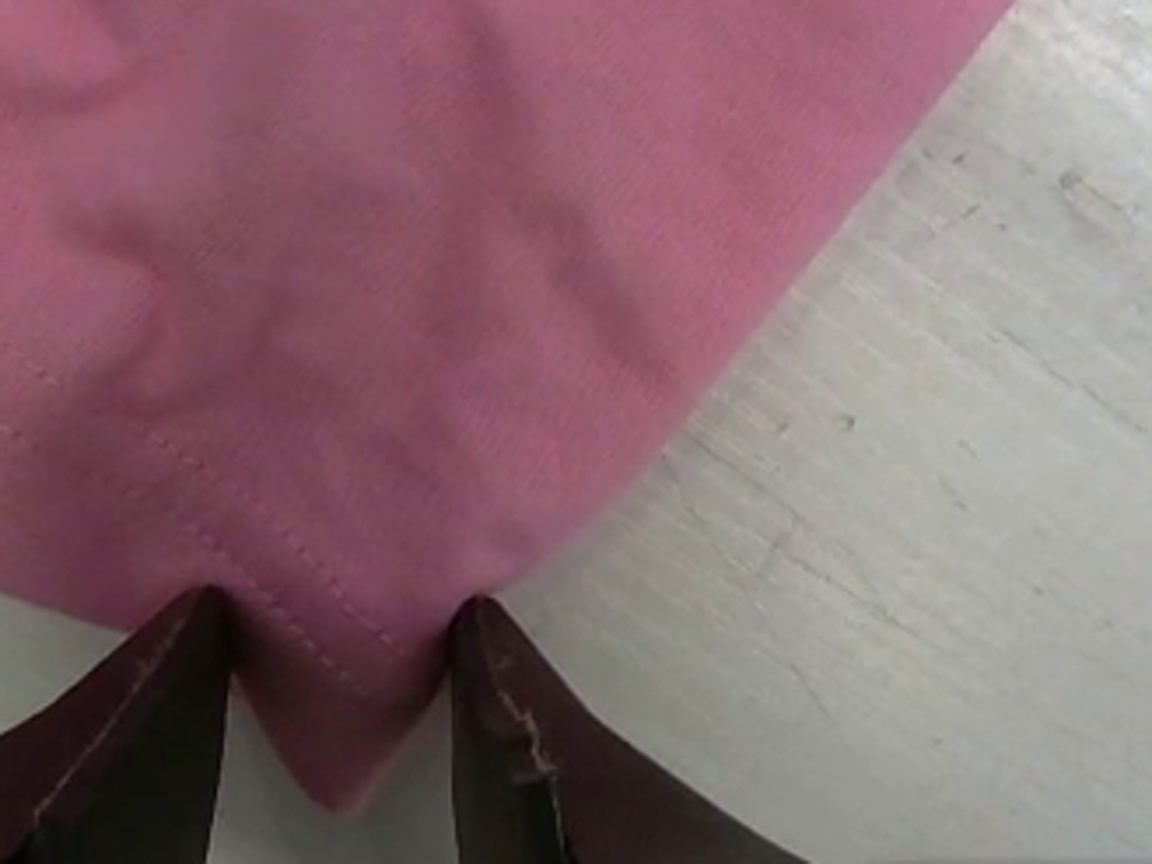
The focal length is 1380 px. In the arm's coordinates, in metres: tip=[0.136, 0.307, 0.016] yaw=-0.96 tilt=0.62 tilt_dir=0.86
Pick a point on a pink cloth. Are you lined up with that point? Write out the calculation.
Pink cloth: at (208, 103)
Where the gripper would land, going straight down: (335, 634)
Error right in the picture ≈ -0.011 m
Error up in the picture ≈ 0.056 m
Picture right, in the arm's axes = (cos(yaw), sin(yaw)) = (cos(-0.96), sin(-0.96)) = (0.574, -0.819)
Picture up, in the arm's axes = (-sin(yaw), cos(yaw)) = (0.819, 0.574)
Move = error right · picture right + error up · picture up = -0.011 · (0.574, -0.819) + 0.056 · (0.819, 0.574) = (0.040, 0.041) m
New position = tip + move = (0.136, 0.307) + (0.040, 0.041) = (0.176, 0.348) m
Length of the move = √(0.040² + 0.041²) = 0.057 m
Lined up (within 0.02 m)? 0.057 ≥ 0.02, so no
